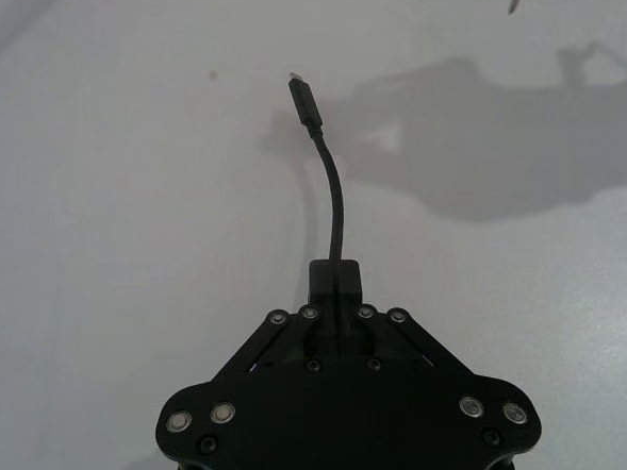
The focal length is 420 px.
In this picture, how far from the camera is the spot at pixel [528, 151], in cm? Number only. 23.5
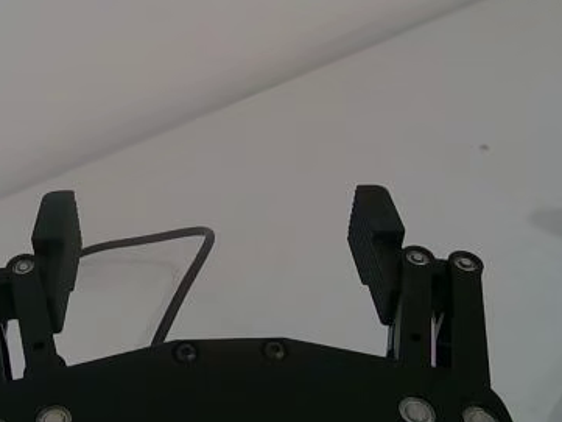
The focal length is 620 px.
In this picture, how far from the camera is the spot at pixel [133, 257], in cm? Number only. 41.2
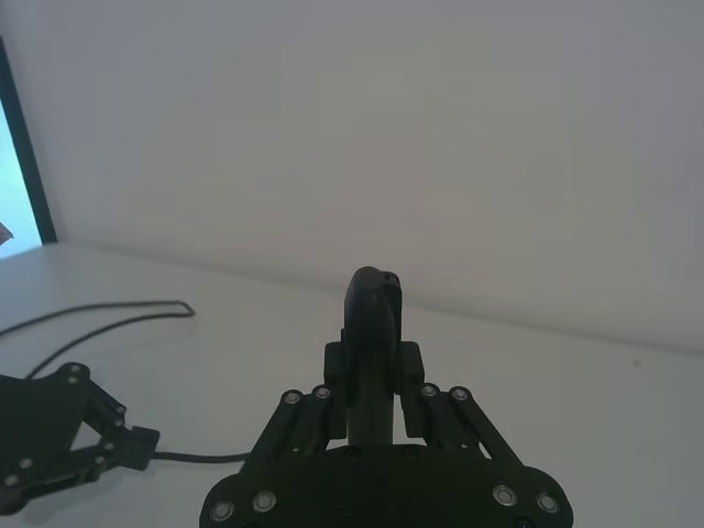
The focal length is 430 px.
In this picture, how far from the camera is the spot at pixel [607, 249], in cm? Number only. 46.8
